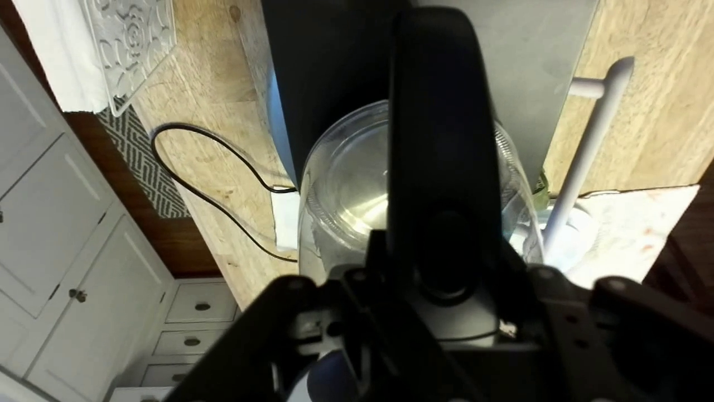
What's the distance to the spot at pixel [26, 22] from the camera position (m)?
Approximately 0.279 m.
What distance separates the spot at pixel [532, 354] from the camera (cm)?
Approximately 9.4 cm.
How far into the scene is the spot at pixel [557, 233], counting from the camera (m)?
Approximately 0.369 m.
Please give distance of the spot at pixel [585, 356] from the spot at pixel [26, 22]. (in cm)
Approximately 37.0 cm.
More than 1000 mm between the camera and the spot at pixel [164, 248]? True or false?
True.
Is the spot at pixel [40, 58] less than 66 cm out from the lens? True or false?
True.
